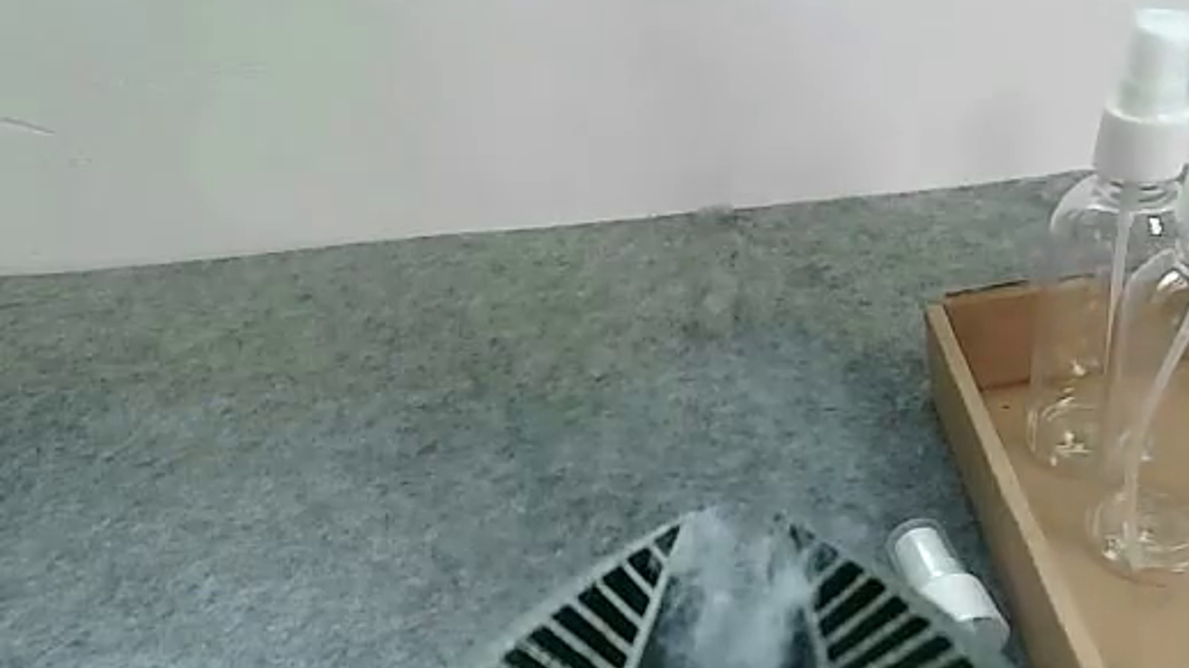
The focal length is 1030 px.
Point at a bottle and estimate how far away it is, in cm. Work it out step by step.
Position in the image: (1114, 219)
Edge pixels: (1054, 216), (1154, 252)
Size in pixels = √((1154 − 1054)² + (252 − 216)²) = 106 px
Real size ≈ 2.9 cm
Distance = focal length × real size / size in pixels = 1030 × 2.9 / 106 = 28.2 cm
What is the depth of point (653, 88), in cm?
44.4
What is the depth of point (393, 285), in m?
0.46
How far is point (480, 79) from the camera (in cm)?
44.2
